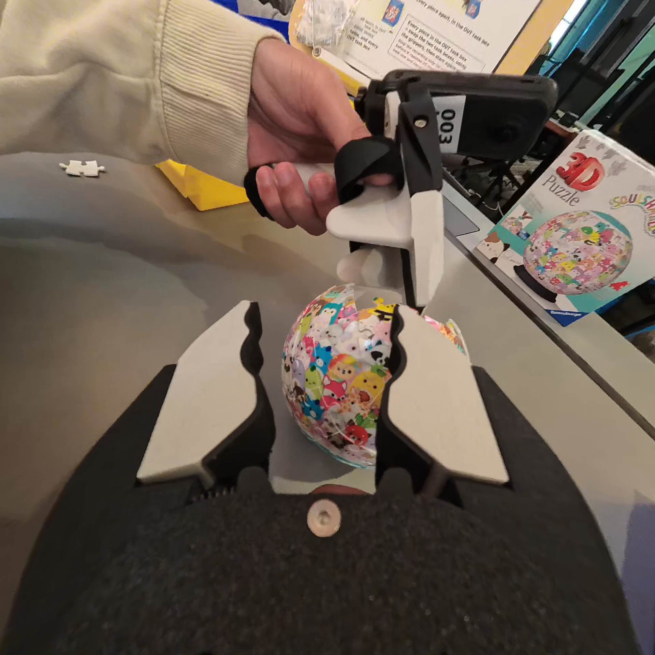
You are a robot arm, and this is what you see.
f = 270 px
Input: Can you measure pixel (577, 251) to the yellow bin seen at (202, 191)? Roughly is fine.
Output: 508 millimetres
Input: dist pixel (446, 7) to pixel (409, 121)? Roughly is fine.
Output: 405 millimetres
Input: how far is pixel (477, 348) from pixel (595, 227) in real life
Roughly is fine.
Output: 235 millimetres
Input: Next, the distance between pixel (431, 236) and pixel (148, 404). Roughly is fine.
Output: 133 millimetres
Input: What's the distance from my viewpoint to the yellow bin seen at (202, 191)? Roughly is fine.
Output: 314 millimetres
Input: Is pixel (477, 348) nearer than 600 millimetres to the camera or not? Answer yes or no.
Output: Yes
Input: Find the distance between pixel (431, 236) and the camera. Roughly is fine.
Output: 134 millimetres
